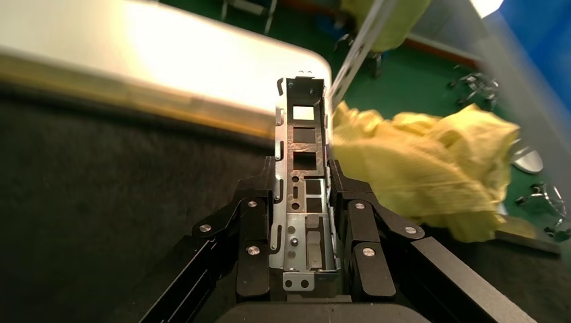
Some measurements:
From the lens, the point at (x=99, y=234) is about two hundred ninety-four millimetres away.
The point at (x=5, y=175) has a depth from the camera of two hundred ninety-six millimetres.
Between the point at (x=522, y=177) and the point at (x=427, y=66), the one that lies farther from the camera is the point at (x=427, y=66).
The point at (x=547, y=60) has a depth from the camera of one hundred seventy-two millimetres.
Measured from the camera, the point at (x=241, y=103) is four hundred sixty-six millimetres away.
